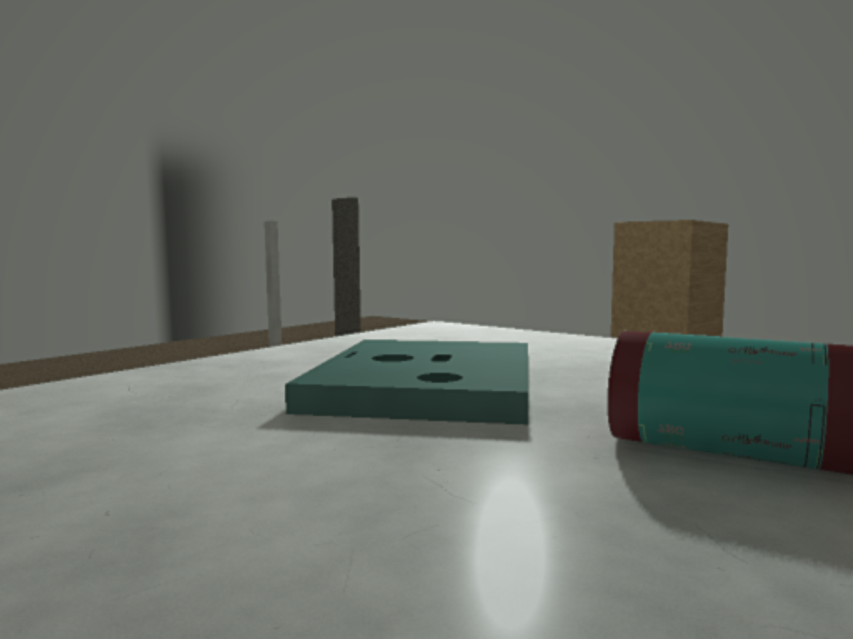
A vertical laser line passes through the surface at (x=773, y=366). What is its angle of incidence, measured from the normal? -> about 45°
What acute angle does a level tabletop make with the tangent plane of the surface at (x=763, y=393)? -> about 71°
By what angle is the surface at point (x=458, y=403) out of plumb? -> about 0°
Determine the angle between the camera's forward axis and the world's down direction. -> about 83°
